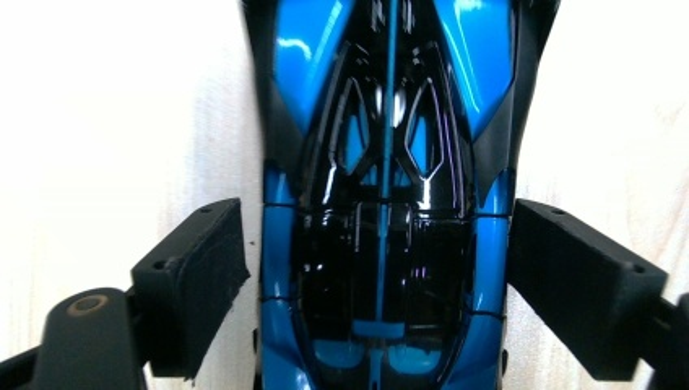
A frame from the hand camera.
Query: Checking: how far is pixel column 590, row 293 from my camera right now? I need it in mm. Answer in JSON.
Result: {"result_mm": 66}
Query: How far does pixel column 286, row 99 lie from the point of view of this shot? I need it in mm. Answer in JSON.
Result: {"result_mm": 74}
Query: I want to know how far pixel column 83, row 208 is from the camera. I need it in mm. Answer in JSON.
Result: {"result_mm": 122}
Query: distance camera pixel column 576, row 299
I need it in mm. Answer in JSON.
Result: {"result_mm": 70}
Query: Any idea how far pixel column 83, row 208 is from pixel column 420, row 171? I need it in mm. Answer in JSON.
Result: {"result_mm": 117}
